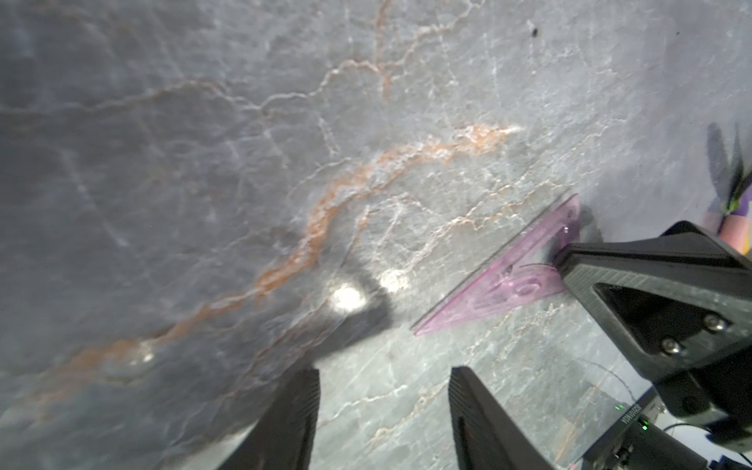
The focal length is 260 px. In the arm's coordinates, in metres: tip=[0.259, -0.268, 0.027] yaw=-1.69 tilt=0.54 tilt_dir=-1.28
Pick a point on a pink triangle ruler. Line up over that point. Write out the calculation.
Pink triangle ruler: pixel (518, 278)
Where the gripper would land: (362, 357)
Offset right in the image ~ 0.093 m
Offset up in the image ~ 0.012 m
Image right, in the arm's axes = (cos(yaw), sin(yaw)) = (cos(-1.69), sin(-1.69)) = (-0.119, -0.993)
Image up, in the arm's axes = (-sin(yaw), cos(yaw)) = (0.993, -0.119)
Move = offset right * image right + offset up * image up = 0.093 * (-0.119, -0.993) + 0.012 * (0.993, -0.119) = (0.001, -0.094) m
Goal = tip + move = (0.259, -0.268) + (0.001, -0.094) = (0.260, -0.362) m
Distance to move = sqrt(0.001**2 + (-0.094)**2) = 0.094 m
Lined up before moving (within 0.02 m)? 0.094 >= 0.02, so no
